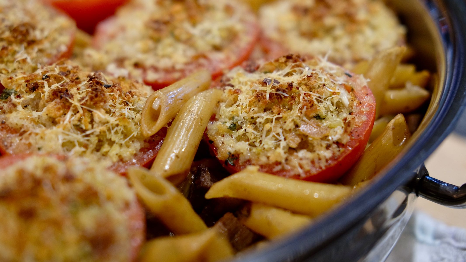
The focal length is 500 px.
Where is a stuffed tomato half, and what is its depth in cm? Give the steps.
Pixel: (292, 119)
Opposite edges: (208, 124), (373, 115)
Apparent span = √((373 - 208)² + (124 - 115)²) = 165 px
Physical span ≈ 6.6 cm
Depth = focal length × physical span / apparent span = 500 × 6.6 / 165 = 20.0 cm
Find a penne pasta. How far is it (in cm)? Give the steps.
Pixel: (280, 191)
Opposite edges: (213, 184), (347, 195)
Apparent span = √((347 - 213)² + (195 - 184)²) = 134 px
Physical span ≈ 4.9 cm
Depth = focal length × physical span / apparent span = 500 × 4.9 / 134 = 18.3 cm
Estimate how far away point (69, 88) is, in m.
0.204
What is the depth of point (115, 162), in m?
0.193
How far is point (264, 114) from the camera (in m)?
0.199
